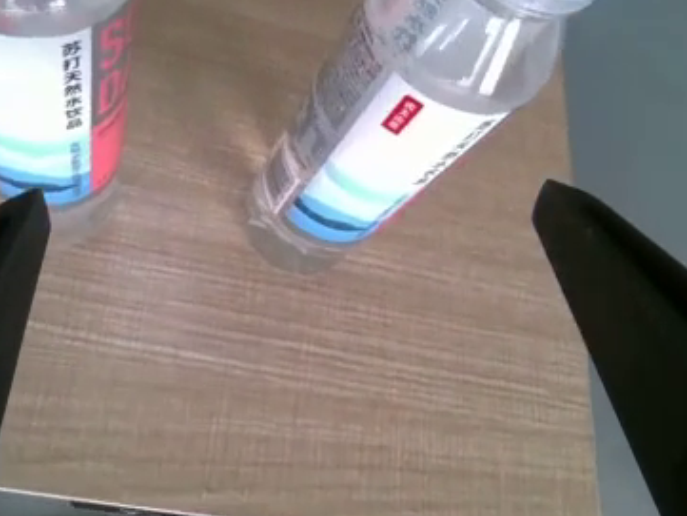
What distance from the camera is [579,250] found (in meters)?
0.117

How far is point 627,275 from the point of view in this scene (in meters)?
0.104

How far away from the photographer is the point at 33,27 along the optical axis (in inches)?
5.39

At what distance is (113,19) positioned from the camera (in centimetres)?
15.1

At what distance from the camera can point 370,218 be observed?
0.819 feet

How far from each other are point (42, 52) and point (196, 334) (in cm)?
16.6

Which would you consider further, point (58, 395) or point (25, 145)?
point (58, 395)

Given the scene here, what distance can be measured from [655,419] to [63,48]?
0.146 meters

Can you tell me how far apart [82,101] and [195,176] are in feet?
0.444

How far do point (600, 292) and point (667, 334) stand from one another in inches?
0.63

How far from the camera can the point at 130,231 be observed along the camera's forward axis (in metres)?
0.288

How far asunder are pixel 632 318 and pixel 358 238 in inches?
6.90

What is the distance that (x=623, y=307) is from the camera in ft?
0.345

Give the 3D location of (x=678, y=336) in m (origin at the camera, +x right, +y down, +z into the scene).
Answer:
(0.045, 0.011, 0.094)

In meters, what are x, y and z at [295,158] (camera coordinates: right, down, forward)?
(-0.019, -0.039, 0.243)

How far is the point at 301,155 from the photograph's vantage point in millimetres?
237

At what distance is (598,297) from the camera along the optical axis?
0.111 metres

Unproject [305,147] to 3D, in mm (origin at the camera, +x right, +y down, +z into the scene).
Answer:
(-15, -42, 234)

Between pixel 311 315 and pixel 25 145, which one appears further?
pixel 311 315
